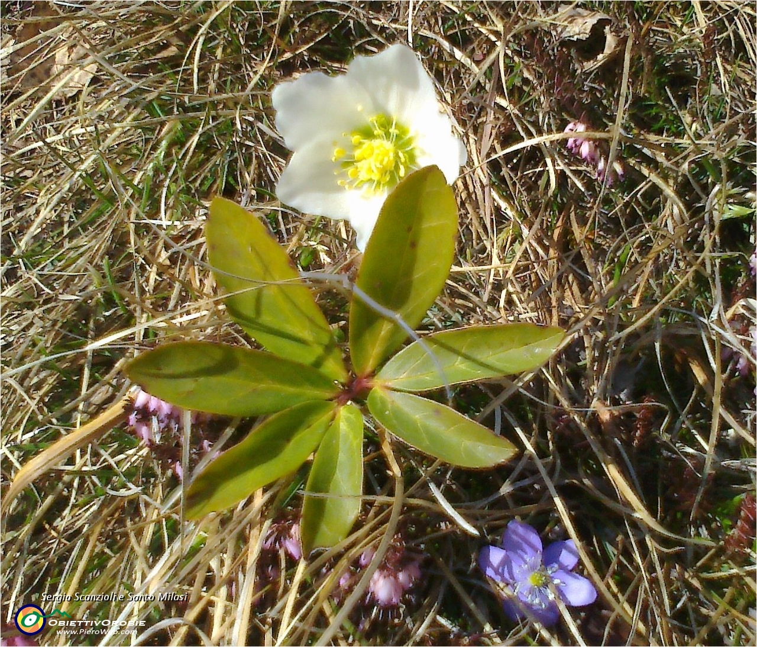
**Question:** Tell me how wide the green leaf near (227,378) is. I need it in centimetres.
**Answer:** Width-wise, the green leaf near (227,378) comes in at 1.9 centimetres.

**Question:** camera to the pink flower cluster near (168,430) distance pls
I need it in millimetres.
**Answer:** The depth of the pink flower cluster near (168,430) is 315 millimetres.

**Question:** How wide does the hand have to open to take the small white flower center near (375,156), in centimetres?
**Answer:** The true width of the small white flower center near (375,156) is 2.7 centimetres.

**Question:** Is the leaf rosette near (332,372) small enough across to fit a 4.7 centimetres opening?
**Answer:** no

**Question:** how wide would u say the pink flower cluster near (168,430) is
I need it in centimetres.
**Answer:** To fit around the pink flower cluster near (168,430), the fingers should spread 1.6 centimetres.

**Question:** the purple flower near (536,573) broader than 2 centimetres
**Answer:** yes

